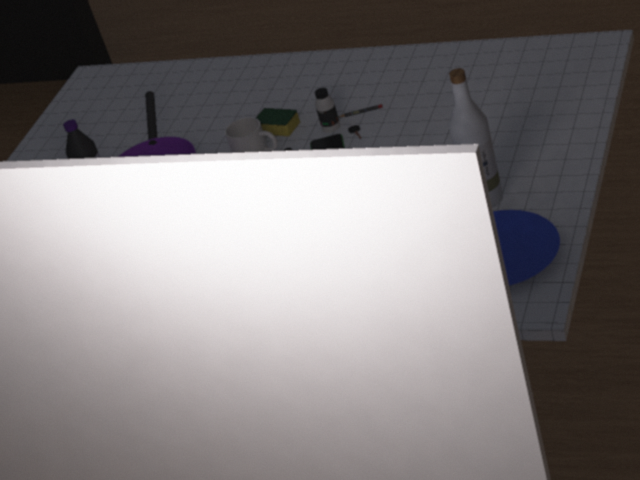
[request] Figure out the depth difference between the bottle near (326,111) and the closer spot at (150,170)
[reply] 104 cm
[request] Find the depth of the spot at (551,429).
[reply] 329 cm
[request] Give the 3D distance separating the bottle near (326,111) and the sponge near (279,121).
[reply] 12 cm
[request] Along the viewing direction, how far away is the sponge near (279,121)?
[reply] 312 cm
[request] quick q: the mug near (248,136) under 600 cm from the cam? Return a boolean.
[reply] true
[request] Distance, the spot at (551,260) to the spot at (150,170)?
[reply] 86 cm
